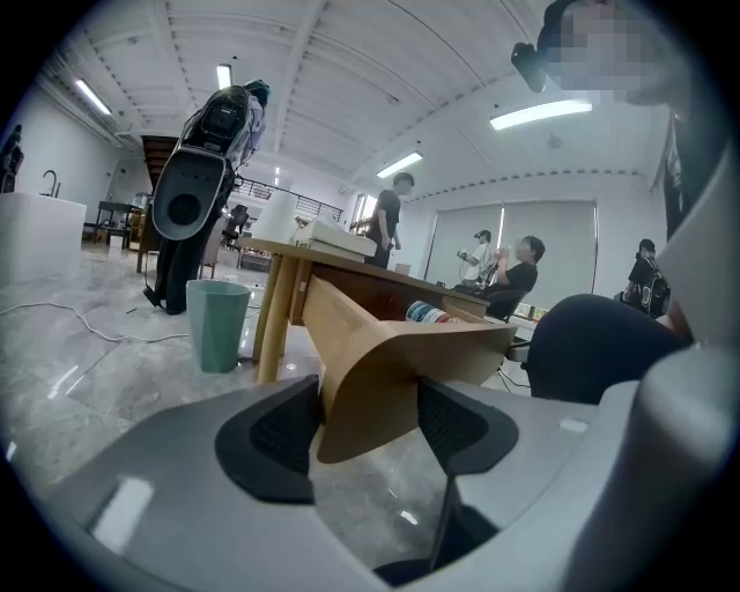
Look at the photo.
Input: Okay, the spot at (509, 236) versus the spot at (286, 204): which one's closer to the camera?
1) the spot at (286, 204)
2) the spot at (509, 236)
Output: 1)
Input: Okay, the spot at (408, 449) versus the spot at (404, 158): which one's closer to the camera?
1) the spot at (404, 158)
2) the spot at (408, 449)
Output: 2)
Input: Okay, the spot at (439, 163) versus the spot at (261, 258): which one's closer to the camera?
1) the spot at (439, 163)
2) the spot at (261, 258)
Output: 1)
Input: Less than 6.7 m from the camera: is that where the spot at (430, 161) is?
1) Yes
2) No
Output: 1)
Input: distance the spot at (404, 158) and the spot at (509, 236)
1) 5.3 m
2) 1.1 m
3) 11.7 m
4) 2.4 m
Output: 4)
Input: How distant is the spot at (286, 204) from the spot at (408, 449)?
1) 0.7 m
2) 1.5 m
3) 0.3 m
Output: 1)
